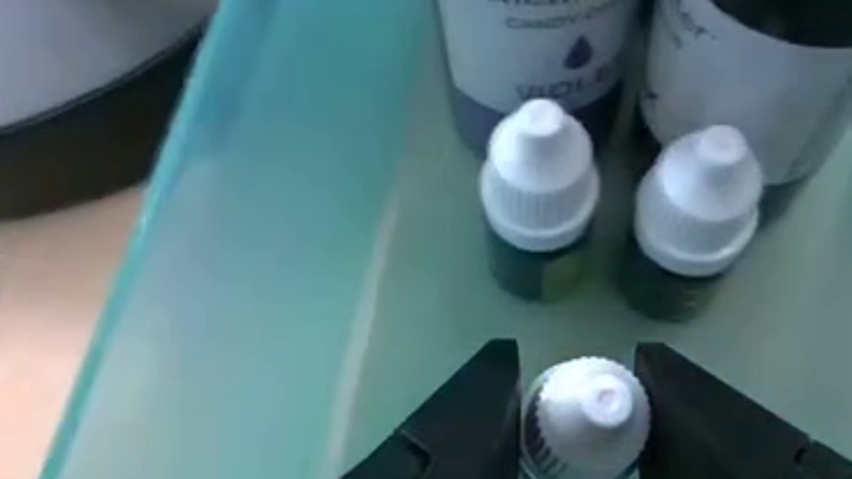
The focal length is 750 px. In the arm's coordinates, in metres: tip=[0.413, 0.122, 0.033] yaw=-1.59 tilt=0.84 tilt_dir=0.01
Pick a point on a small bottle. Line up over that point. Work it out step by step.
Small bottle: pixel (540, 174)
Spot straight below the gripper: (590, 383)
Error right in the picture ≈ -0.006 m
Error up in the picture ≈ 0.021 m
Picture right, in the arm's axes = (cos(yaw), sin(yaw)) = (cos(-1.59), sin(-1.59)) = (-0.019, -1.000)
Picture up, in the arm's axes = (-sin(yaw), cos(yaw)) = (1.000, -0.019)
Move = error right × picture right + error up × picture up = -0.006 × (-0.019, -1.000) + 0.021 × (1.000, -0.019) = (0.021, 0.006) m
New position = tip + move = (0.413, 0.122) + (0.021, 0.006) = (0.434, 0.128) m
Distance to move = √(0.021² + 0.006²) = 0.022 m
Lined up to begin with (within 0.02 m)? 0.022 ≥ 0.02, so no
